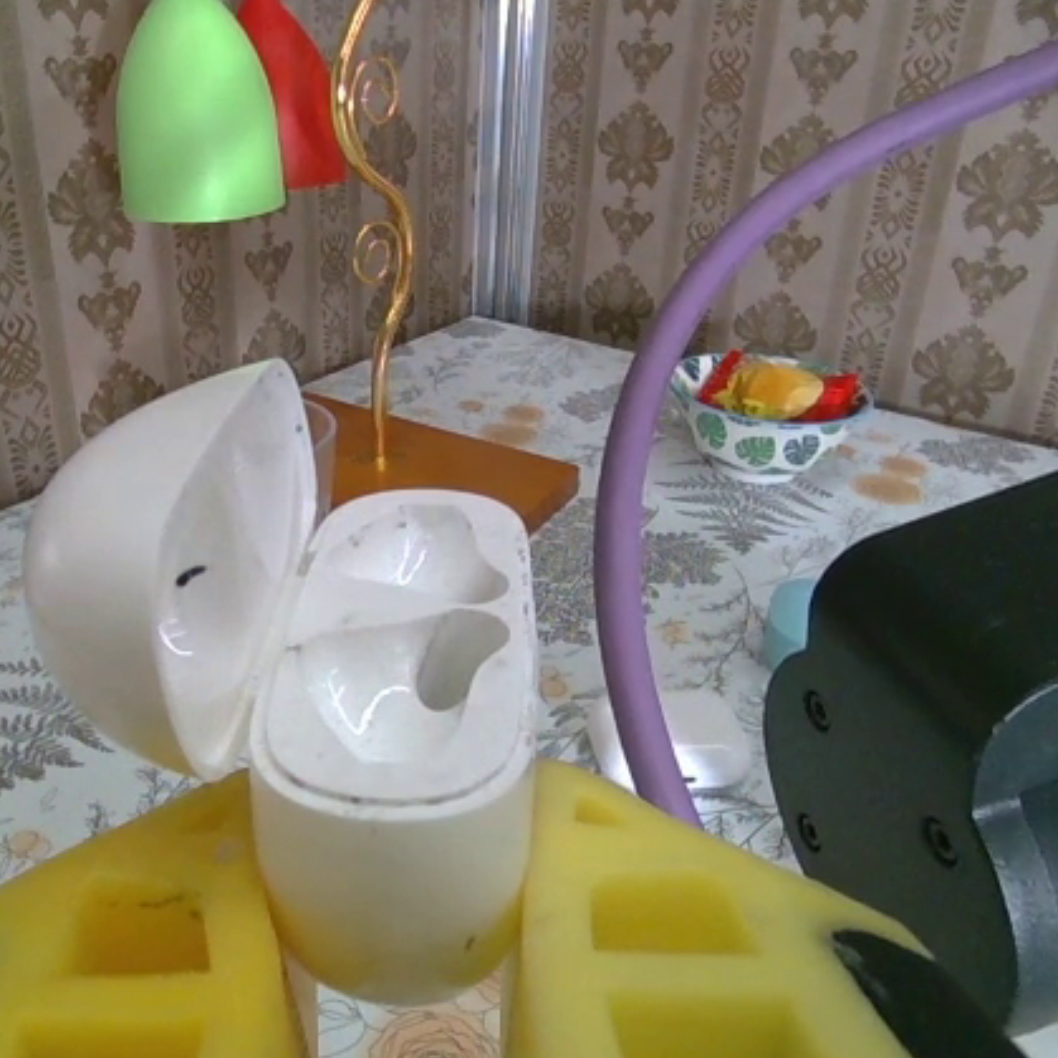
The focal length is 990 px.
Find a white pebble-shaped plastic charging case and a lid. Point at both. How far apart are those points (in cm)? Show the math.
White pebble-shaped plastic charging case: at (364, 652), depth ~ 7.8 cm
Lid: at (167, 534), depth ~ 6.8 cm
Offset in the image plane ~ 1.7 cm
Depth offset = 7.8 - 6.8 = 1.0 cm
Total distance = sqrt(offset in the image plane**2 + depth offset**2) = sqrt(1.7**2 + 1.0**2) = 2.0 cm
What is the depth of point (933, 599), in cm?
13.0
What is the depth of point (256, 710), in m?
0.071
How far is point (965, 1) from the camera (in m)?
0.653
